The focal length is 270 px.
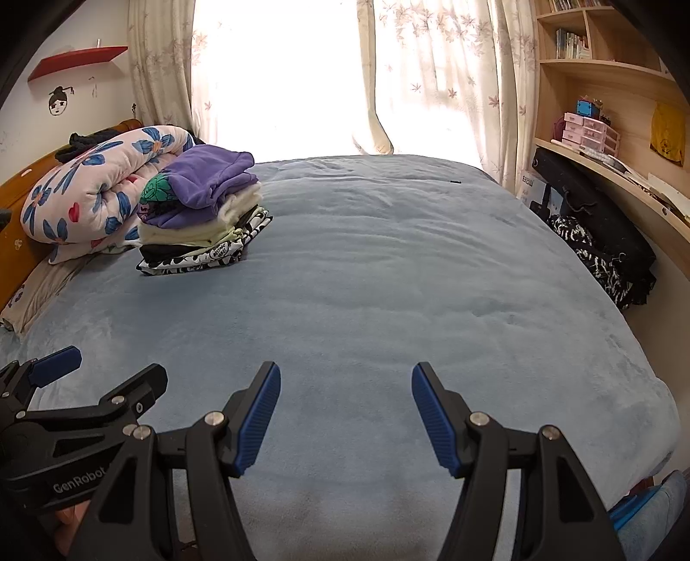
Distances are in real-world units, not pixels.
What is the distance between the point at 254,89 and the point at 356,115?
1.889ft

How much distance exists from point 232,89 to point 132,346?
1.403 metres

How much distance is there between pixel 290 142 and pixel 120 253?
101.4cm

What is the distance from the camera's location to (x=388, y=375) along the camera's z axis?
0.307 meters

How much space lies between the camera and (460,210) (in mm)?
696

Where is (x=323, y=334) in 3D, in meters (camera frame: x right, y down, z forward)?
(-0.032, 0.053, 0.365)

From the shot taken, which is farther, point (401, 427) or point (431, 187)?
point (431, 187)

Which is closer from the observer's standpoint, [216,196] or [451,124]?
[216,196]

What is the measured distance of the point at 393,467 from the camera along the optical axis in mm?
222

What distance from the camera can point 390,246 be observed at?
54.2cm

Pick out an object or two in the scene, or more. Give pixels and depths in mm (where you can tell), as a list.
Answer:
- blue bed cover (388, 281): 453 mm
- rolled floral quilt (94, 190)
- black-and-white garment (600, 259)

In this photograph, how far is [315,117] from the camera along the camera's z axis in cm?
113.6

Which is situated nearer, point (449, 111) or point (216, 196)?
point (216, 196)

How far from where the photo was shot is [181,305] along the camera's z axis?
1.374ft

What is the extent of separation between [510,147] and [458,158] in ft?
1.050

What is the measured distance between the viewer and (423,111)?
1.079 metres

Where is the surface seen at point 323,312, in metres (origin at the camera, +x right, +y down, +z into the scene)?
(-0.035, 0.024, 0.402)

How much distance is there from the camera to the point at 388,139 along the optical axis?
1.175 m
